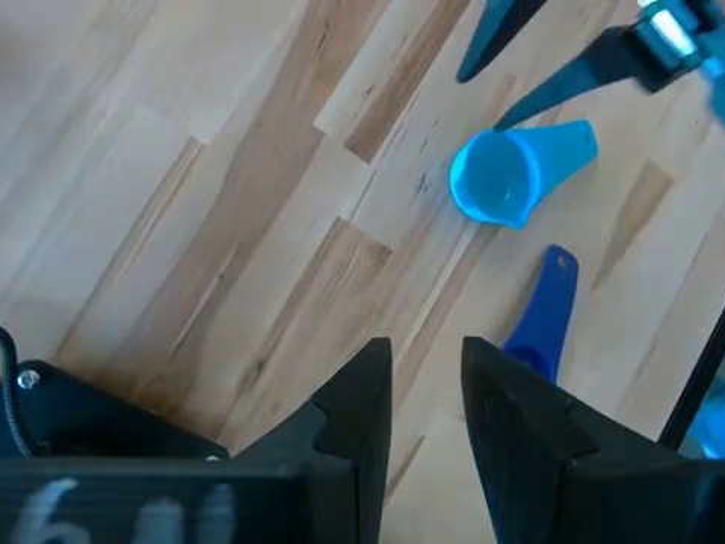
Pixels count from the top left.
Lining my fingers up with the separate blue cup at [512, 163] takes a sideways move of 70 mm to the right.
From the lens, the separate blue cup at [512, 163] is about 315 mm away.
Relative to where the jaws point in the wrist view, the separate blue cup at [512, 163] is 16 mm up.
